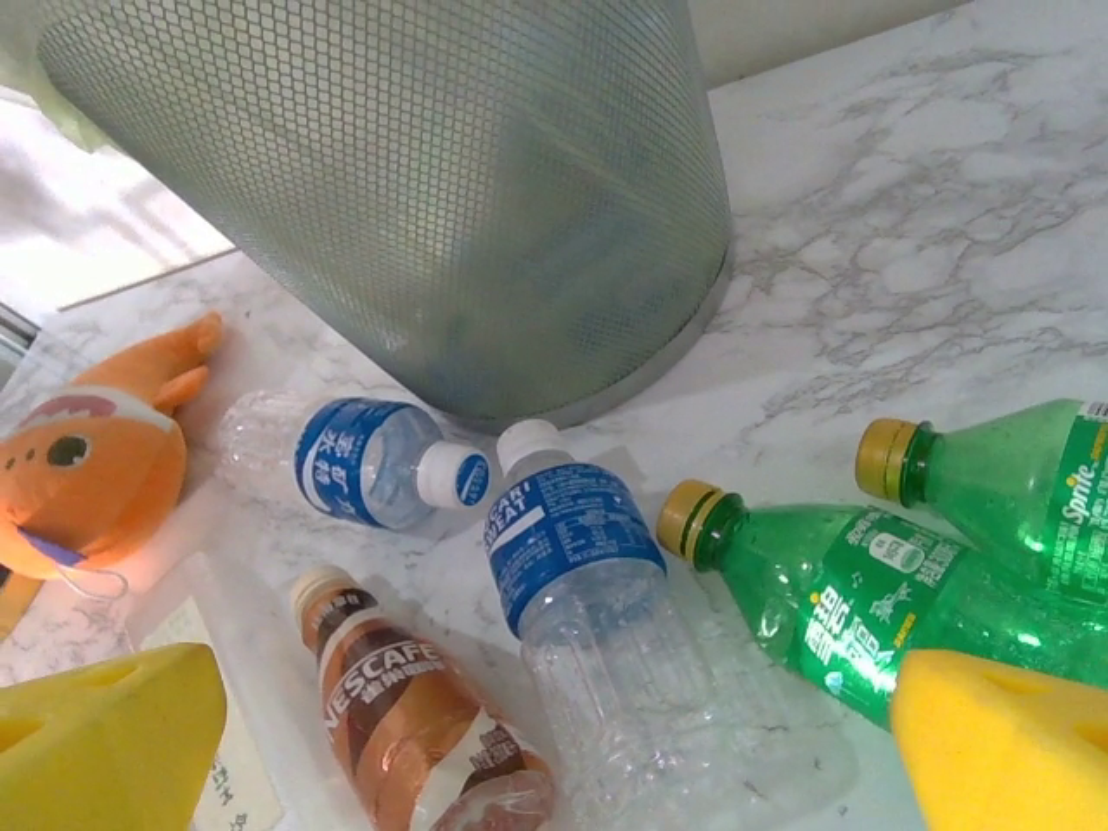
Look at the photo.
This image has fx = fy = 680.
farther from camera (the blue-labelled bottle at column 367, row 459 vs the orange plush toy): orange plush toy
width across the blue-labelled bottle at column 367, row 459 (inches): 2.3
range to the green bottle at column 840, row 587 (inches): 7.8
